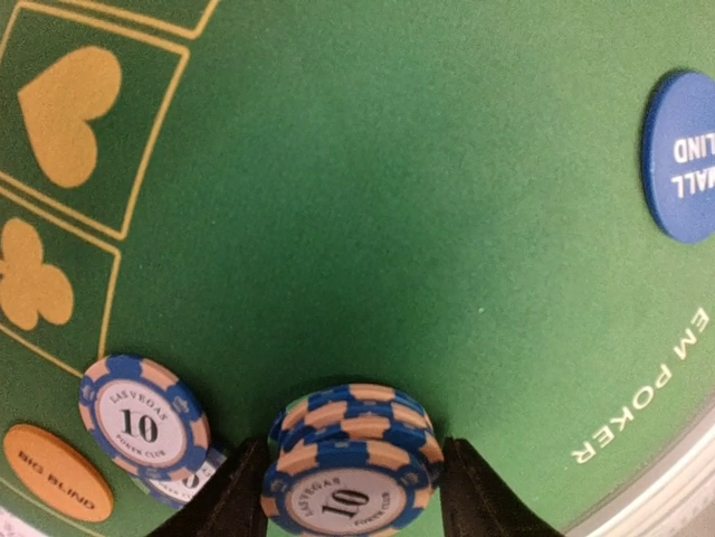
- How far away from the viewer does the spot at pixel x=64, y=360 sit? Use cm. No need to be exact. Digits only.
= 8
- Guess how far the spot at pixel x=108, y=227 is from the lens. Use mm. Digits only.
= 72
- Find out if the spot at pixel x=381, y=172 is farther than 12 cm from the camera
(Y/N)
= N
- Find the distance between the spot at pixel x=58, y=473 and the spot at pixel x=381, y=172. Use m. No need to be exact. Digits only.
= 0.15
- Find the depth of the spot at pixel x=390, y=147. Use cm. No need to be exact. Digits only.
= 7
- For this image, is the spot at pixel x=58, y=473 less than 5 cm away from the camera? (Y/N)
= N
